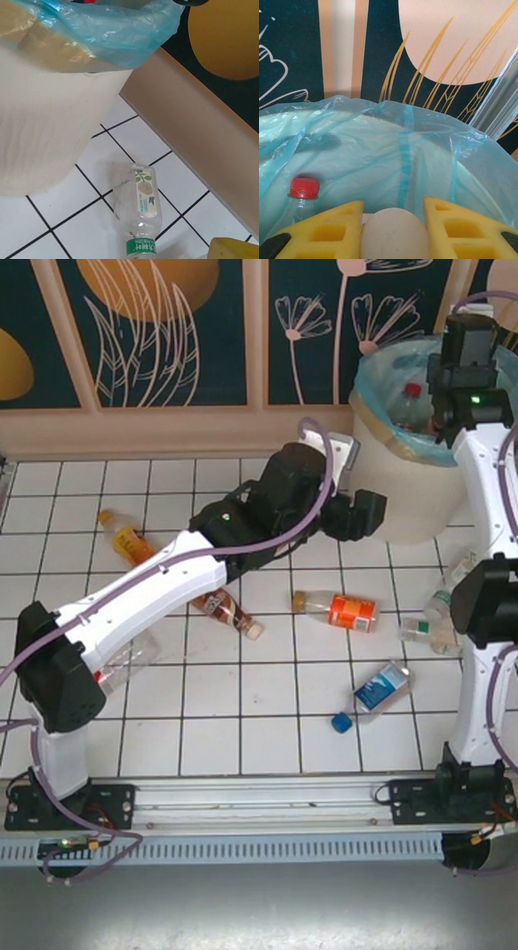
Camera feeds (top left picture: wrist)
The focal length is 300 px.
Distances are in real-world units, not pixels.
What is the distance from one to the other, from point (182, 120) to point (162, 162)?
12.1cm

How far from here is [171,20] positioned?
0.820 ft

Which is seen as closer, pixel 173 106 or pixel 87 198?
pixel 87 198

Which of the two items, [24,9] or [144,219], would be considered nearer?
[24,9]

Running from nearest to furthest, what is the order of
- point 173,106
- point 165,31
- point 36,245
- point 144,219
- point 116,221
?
point 165,31 → point 36,245 → point 144,219 → point 116,221 → point 173,106

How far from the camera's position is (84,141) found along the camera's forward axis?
1.213 feet

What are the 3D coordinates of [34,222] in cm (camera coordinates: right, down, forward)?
(-13.2, 12.8, 40.0)

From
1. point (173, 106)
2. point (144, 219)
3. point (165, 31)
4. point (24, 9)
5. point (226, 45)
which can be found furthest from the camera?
point (173, 106)

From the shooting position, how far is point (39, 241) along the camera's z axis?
1.265ft

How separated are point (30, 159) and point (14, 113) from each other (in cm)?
8.5

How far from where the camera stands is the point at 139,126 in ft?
2.00

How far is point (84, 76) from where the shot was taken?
254 mm

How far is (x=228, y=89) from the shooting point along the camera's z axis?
0.57 meters

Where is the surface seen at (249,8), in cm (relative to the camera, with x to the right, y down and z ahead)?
(18.5, -18.8, 50.2)

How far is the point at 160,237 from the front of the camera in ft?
1.54

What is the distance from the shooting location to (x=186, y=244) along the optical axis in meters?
0.48

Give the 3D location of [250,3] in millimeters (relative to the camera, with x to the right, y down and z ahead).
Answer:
(185, -195, 499)

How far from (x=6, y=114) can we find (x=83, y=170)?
233 mm

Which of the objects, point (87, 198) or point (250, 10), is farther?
point (250, 10)

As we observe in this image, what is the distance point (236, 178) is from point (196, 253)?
7.67 inches

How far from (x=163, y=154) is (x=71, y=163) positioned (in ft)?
0.73

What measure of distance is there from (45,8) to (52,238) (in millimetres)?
315

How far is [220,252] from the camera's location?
0.09 m
